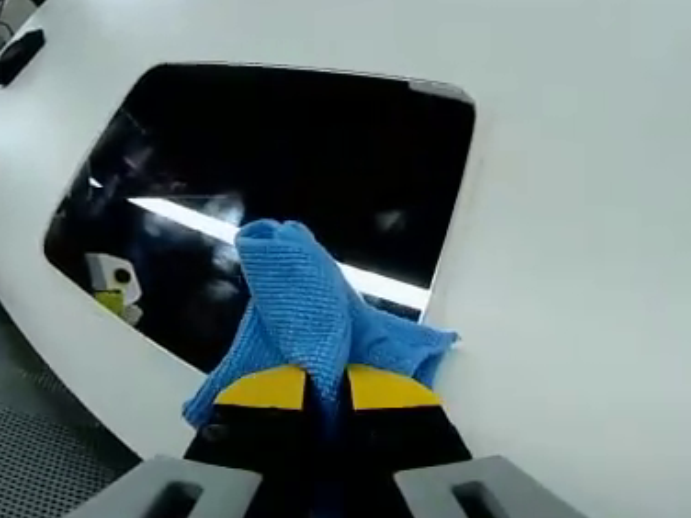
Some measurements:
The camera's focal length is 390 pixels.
1. From where the camera sits, does the spot at pixel (124,370) lie nearer than the spot at pixel (486,366)?
No
2. What's the distance to the spot at pixel (230,13) from the camera position?
About 23.9 cm from the camera.
3. The spot at pixel (372,320) closer than the spot at pixel (370,394)?
No
